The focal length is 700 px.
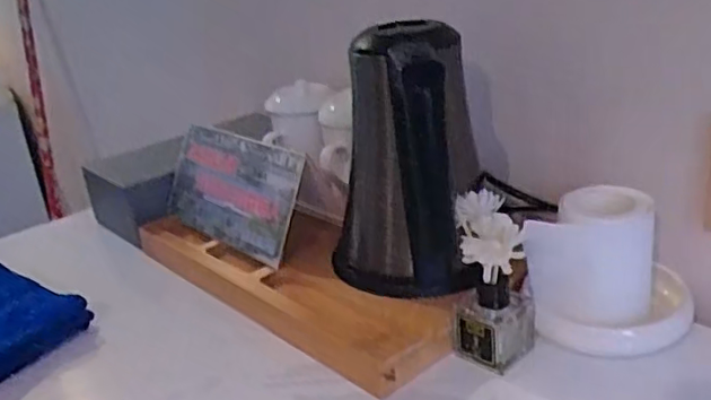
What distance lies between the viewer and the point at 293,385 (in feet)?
1.677

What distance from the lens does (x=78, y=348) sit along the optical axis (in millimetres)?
596

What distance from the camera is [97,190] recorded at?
2.689ft

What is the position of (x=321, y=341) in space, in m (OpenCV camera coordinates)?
(-0.027, 0.109, 0.543)

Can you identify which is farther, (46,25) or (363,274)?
(46,25)

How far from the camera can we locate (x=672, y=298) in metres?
0.528

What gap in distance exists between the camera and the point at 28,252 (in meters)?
0.698

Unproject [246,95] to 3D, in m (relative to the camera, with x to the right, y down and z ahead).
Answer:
(-0.172, -0.165, 1.113)

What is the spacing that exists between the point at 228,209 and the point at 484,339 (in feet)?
0.950

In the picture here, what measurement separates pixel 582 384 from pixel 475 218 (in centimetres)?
13.3

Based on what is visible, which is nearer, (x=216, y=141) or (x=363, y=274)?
(x=363, y=274)

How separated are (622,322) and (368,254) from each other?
202 millimetres

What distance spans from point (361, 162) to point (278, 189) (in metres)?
0.094

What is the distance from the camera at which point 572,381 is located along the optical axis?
48.2 centimetres

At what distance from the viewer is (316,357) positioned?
0.534 m

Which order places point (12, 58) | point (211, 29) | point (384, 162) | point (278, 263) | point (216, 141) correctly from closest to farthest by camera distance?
point (384, 162) → point (278, 263) → point (216, 141) → point (211, 29) → point (12, 58)

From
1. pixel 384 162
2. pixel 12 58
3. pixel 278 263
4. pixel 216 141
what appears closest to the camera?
pixel 384 162

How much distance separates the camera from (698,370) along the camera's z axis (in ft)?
1.578

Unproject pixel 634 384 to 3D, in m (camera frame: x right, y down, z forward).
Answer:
(0.188, 0.124, 0.473)

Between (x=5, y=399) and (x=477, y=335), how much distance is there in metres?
0.373

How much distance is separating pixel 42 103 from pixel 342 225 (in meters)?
1.131

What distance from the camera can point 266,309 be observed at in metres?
0.591

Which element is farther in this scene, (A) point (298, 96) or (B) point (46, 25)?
(B) point (46, 25)
